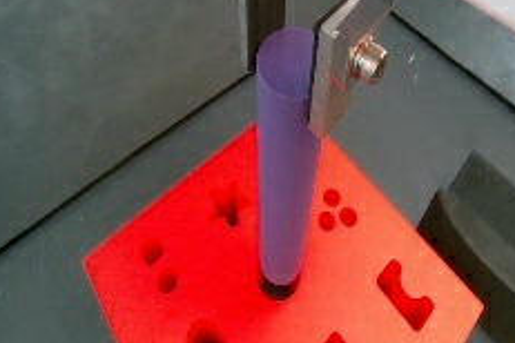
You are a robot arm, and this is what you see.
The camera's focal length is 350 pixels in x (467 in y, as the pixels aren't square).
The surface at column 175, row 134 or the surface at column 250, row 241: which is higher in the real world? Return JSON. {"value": "surface at column 250, row 241"}
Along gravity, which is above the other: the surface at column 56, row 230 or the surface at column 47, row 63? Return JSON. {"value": "surface at column 47, row 63"}
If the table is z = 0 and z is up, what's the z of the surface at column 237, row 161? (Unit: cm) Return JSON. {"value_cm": 4.7}
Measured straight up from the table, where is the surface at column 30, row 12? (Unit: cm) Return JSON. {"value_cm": 10.8}
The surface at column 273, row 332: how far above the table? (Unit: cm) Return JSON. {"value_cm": 4.9}
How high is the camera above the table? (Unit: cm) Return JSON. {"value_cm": 31.4}
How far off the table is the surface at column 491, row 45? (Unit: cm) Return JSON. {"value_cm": 3.3}
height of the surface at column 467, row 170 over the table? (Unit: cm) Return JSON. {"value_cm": 2.8}
